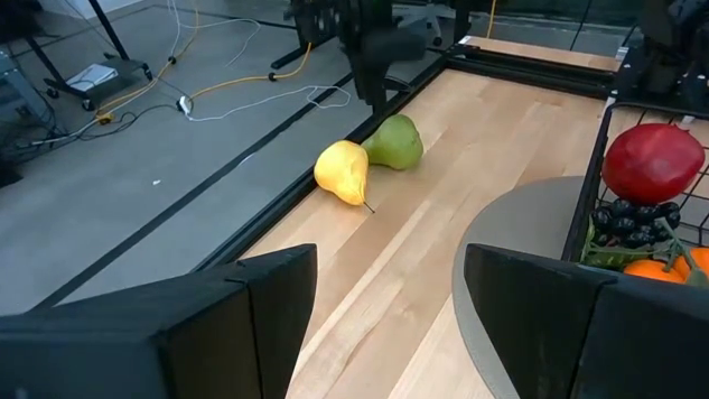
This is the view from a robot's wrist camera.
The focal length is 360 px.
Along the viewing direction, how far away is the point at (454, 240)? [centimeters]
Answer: 49
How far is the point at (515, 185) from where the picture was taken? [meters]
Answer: 0.56
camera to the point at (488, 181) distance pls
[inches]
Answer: 23
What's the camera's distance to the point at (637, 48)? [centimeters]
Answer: 79
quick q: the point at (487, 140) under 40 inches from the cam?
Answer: yes
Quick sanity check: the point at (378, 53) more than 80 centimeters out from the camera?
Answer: no
